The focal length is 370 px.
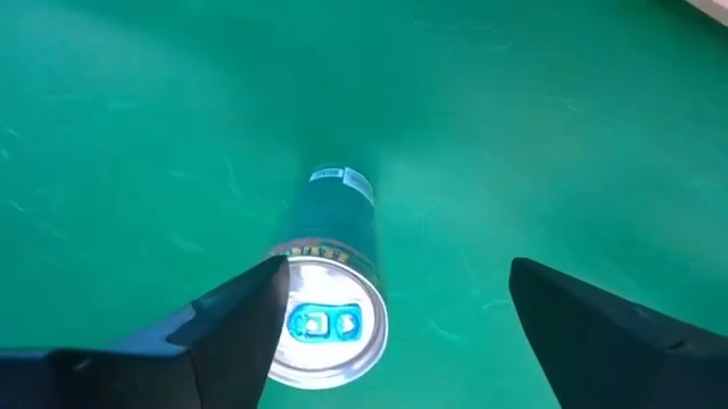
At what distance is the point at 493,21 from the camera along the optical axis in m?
0.218

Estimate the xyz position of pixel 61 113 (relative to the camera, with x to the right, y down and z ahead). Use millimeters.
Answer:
(-194, -60, 231)

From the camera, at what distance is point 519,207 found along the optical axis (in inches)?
10.10

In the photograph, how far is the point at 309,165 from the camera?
0.801 feet

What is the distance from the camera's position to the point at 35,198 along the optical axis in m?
0.249

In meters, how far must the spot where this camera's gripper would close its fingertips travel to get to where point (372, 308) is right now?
0.021

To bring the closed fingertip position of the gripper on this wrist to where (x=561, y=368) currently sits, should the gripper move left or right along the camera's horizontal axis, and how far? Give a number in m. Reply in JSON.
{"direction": "right", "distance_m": 0.035}

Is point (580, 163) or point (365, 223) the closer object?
point (365, 223)

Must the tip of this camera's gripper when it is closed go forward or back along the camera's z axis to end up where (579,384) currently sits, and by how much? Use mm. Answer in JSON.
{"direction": "back", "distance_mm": 31}

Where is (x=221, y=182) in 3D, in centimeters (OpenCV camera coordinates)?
(-9.8, -1.7, 24.7)

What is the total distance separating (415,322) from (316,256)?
7.54 inches

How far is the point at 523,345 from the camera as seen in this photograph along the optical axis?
0.297 meters

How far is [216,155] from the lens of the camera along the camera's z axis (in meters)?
0.241

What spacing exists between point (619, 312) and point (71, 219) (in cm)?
31.5

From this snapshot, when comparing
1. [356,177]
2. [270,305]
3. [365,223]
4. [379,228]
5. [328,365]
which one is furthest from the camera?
[379,228]

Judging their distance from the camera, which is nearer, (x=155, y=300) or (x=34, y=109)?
(x=34, y=109)

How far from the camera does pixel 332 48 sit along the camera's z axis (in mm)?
221

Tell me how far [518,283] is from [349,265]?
5.0 centimetres

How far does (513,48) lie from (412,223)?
0.419 ft

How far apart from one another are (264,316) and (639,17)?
0.881 ft

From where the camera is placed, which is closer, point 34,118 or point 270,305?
point 270,305

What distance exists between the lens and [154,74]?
8.85 inches

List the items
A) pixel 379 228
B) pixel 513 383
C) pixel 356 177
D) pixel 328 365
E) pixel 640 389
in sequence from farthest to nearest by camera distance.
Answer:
pixel 513 383 → pixel 379 228 → pixel 356 177 → pixel 328 365 → pixel 640 389

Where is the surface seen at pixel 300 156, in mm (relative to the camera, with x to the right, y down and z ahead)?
(-44, -34, 243)

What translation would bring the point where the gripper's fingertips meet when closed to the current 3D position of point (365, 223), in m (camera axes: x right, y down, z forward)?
(-0.011, -0.012, 0.054)

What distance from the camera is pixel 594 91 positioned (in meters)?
0.232

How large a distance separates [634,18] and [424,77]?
0.129 meters
